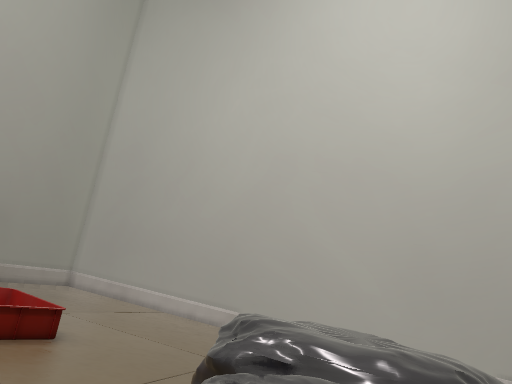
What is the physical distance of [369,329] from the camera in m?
2.227

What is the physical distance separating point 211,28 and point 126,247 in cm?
154.0

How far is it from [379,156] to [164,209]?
1.331 m

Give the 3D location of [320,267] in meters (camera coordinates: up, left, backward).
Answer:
(-0.396, -0.338, -2.389)

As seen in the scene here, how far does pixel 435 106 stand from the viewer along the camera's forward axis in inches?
92.89

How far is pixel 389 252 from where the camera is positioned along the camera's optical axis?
7.468 ft

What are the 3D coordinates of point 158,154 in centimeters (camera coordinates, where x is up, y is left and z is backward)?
(24.3, 63.3, -295.7)

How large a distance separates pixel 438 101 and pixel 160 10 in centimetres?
202.9

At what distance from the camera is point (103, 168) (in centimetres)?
310.5

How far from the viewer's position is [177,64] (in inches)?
121.01

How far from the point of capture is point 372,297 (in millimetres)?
2257

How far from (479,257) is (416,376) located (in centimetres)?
159.1

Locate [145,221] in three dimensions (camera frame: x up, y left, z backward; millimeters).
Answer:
(-186, 697, -2873)

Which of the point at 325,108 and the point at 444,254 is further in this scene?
the point at 325,108

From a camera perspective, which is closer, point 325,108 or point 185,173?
point 325,108

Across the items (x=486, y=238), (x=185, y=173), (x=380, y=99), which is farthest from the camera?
(x=185, y=173)

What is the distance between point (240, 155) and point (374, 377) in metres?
2.080

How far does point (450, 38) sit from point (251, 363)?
2215 mm

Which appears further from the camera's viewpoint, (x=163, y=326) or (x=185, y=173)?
(x=185, y=173)

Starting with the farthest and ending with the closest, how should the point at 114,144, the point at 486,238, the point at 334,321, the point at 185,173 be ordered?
1. the point at 114,144
2. the point at 185,173
3. the point at 334,321
4. the point at 486,238

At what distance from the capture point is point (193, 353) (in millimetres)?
1691

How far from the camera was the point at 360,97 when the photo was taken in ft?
8.287

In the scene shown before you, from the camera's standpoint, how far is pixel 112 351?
1.461 m
